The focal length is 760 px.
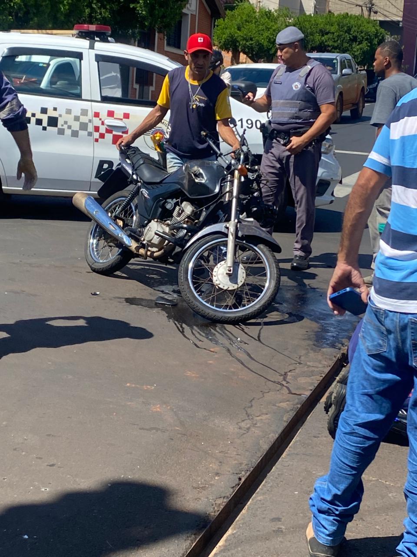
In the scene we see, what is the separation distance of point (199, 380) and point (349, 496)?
188 centimetres

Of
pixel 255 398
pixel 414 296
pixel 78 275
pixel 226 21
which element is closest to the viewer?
pixel 414 296

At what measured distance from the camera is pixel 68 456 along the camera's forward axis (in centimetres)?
338

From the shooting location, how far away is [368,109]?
104ft

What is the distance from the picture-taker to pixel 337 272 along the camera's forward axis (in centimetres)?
281

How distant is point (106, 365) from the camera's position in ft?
15.0

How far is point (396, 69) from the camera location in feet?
21.5

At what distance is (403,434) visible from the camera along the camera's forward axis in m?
3.89

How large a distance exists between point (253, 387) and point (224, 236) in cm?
148

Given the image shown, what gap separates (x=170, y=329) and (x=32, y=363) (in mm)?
1208

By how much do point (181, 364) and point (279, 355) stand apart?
0.73 metres

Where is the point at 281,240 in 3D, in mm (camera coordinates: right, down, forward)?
(840, -436, 8695)

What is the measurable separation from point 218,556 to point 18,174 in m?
2.57

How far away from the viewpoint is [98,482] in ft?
10.5

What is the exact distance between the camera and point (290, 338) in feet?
17.9

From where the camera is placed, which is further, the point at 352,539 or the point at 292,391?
the point at 292,391

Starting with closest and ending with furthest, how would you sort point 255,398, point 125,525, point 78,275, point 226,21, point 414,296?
point 414,296 → point 125,525 → point 255,398 → point 78,275 → point 226,21

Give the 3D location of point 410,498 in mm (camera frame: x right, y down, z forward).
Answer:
(668, 726, 2508)

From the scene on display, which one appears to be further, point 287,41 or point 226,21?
point 226,21

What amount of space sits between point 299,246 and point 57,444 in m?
4.15

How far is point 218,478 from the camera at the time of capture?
11.0 ft

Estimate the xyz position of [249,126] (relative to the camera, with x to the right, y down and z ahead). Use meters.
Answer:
(0.49, -1.79, 8.95)

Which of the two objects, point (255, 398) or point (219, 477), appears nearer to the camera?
point (219, 477)
